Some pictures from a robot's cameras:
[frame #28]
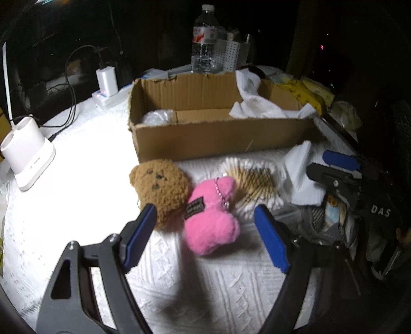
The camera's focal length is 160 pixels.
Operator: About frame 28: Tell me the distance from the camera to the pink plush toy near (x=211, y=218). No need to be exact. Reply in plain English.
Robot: About 12 centimeters from the camera.
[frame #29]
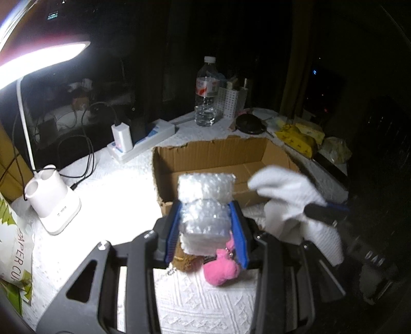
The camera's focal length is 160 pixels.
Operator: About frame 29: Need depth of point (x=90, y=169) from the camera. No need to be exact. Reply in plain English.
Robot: Estimated at 29 centimeters.
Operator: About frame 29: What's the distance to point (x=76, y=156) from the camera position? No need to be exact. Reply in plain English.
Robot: Around 30 centimeters.
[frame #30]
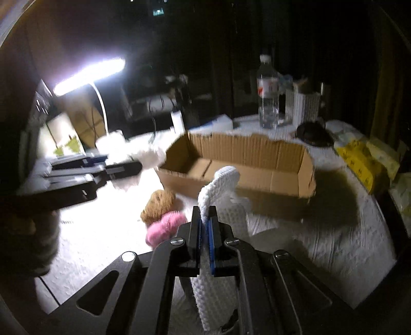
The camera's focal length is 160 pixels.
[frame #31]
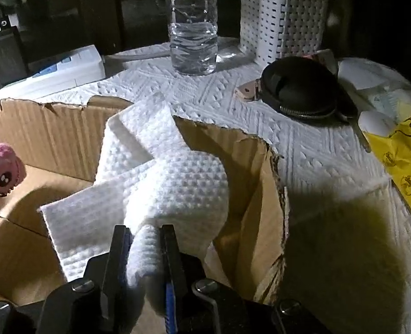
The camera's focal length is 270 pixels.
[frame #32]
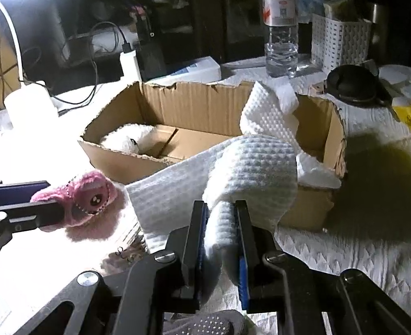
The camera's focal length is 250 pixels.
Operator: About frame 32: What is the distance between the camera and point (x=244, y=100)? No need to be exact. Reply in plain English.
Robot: I'd say 28 centimeters.
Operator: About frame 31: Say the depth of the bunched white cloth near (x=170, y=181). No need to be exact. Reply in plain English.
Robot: 12 centimeters.
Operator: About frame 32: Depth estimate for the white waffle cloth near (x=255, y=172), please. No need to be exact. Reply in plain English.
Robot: That's 12 centimeters.
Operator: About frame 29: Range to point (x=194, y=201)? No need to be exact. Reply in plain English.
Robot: Approximately 11 centimeters.
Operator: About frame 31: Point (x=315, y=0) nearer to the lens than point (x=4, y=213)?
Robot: no
